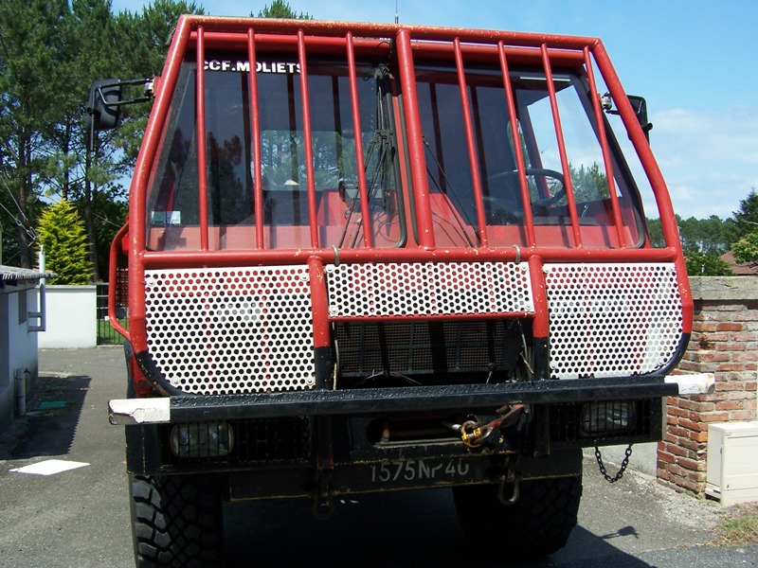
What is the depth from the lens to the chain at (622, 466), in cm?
353.4
